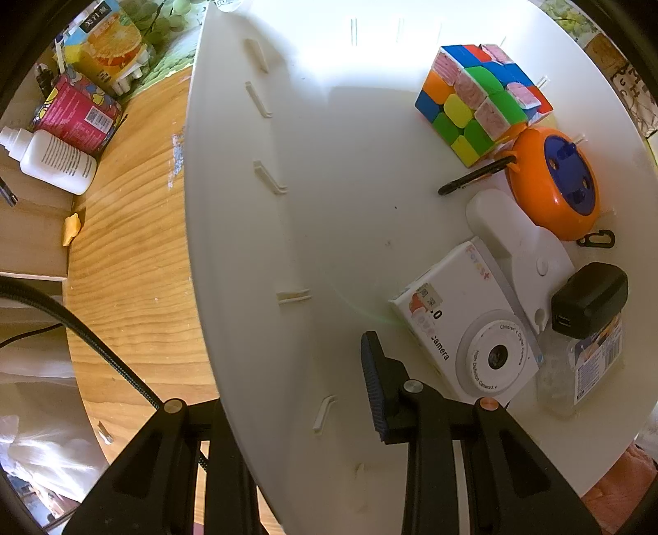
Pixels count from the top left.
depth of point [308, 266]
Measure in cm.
34.5 cm.
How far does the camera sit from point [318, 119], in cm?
36.2 cm.
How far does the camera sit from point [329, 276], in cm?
34.3 cm.
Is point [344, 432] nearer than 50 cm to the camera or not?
Yes.
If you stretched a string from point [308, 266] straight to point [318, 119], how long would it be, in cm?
24.7 cm.
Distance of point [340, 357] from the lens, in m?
0.333 m.
